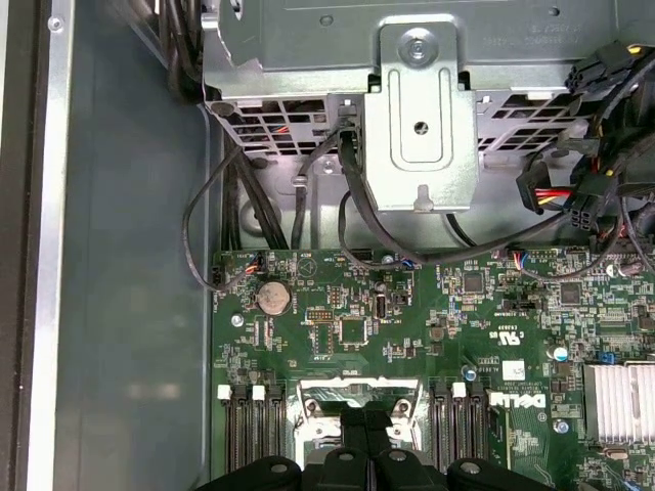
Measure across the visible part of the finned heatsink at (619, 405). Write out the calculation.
Real size ≈ 4.4 cm
Edge pixels: (619, 365), (619, 443)
Apparent size = 443 - 365 = 78 px
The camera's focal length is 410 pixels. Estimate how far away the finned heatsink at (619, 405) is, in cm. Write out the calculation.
Depth = focal length × real size / apparent size = 410 × 4.4 / 78 = 23.1 cm
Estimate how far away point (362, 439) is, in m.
0.12
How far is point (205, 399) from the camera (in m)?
0.24
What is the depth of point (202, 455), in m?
0.24
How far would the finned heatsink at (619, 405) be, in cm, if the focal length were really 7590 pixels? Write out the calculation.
Depth = focal length × real size / apparent size = 7590 × 4.4 / 78 = 428.2 cm
